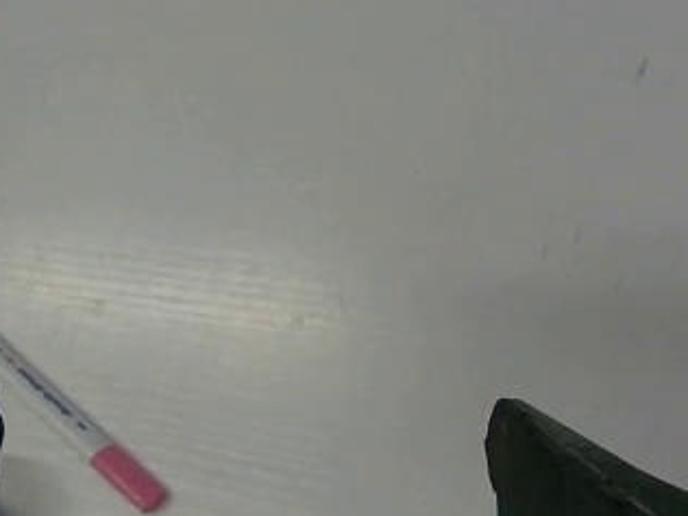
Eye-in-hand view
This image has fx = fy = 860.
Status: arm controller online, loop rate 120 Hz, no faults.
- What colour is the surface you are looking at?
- The surface is a pale greyish white.
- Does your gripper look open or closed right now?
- It looks open.
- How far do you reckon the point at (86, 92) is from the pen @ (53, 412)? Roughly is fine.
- around 14 cm
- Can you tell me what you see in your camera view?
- I see a pale tabletop with a white pen that has a pink end at the lower left, and a dark object, probably part of my gripper, at the lower right.
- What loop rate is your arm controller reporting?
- 120 Hz.
